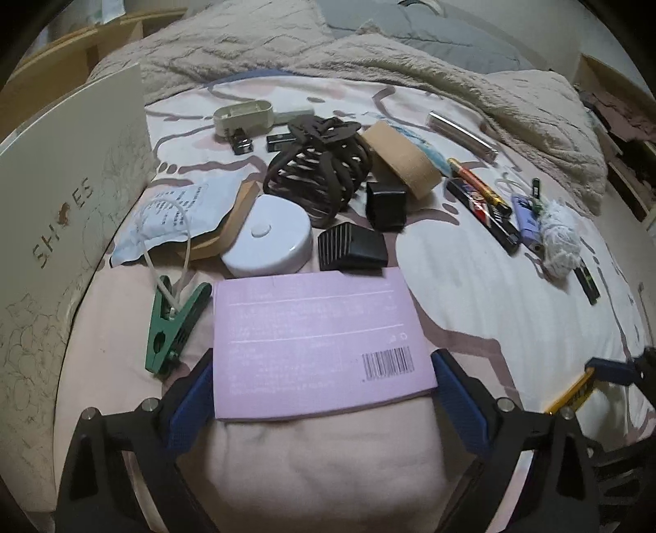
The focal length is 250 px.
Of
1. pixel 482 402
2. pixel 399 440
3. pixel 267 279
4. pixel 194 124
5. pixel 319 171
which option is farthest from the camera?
pixel 194 124

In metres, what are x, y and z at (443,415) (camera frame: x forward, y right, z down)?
(0.093, 0.053, 0.061)

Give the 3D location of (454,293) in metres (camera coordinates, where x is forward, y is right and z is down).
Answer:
(0.131, 0.074, 0.007)

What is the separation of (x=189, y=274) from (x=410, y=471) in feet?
0.48

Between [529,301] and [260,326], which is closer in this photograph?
[260,326]

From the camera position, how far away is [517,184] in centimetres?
22.3

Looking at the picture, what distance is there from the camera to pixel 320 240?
0.443 ft

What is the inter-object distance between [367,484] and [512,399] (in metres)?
0.09

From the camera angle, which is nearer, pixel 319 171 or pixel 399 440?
pixel 399 440

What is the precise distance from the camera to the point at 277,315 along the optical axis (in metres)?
0.11

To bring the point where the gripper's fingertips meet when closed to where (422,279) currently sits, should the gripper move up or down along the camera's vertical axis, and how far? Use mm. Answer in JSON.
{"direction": "up", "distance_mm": 36}

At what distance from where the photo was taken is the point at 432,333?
116mm

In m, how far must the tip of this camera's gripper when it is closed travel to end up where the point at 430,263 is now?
0.08

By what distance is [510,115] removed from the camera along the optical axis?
0.26m

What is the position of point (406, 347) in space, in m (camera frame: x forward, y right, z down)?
(0.105, 0.036, 0.029)

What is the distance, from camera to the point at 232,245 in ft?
0.41

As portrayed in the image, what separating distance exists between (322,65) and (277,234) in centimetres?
41.4

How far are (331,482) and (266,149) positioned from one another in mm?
243

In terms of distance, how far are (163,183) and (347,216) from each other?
0.536ft

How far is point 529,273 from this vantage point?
0.15 metres

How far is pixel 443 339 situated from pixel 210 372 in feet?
0.36

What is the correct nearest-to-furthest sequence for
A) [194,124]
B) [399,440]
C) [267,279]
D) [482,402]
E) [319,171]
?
[482,402] < [399,440] < [267,279] < [319,171] < [194,124]

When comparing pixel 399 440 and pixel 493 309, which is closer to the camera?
pixel 399 440

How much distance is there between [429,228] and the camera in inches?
6.22

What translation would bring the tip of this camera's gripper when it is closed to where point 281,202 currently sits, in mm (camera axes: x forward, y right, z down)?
(8, -25, -80)

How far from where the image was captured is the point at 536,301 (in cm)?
13.2

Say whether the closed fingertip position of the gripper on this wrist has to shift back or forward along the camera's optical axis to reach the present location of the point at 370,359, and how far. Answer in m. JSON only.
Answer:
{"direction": "back", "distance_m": 0.029}
